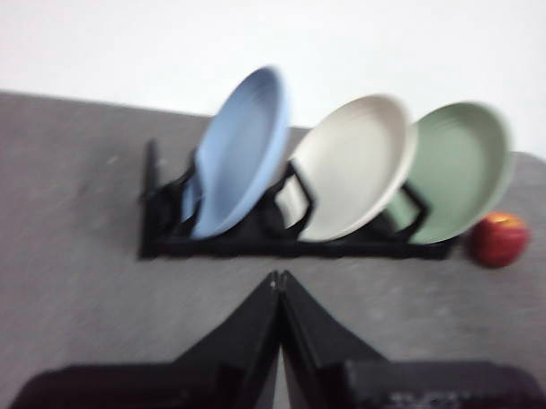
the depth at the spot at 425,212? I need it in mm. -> 510 millimeters
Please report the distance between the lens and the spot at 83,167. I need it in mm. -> 533 millimeters
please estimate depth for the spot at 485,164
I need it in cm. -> 51 centimeters
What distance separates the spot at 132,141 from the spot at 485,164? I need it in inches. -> 19 inches
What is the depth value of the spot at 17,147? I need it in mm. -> 534 millimeters
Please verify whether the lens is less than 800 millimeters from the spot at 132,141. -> yes
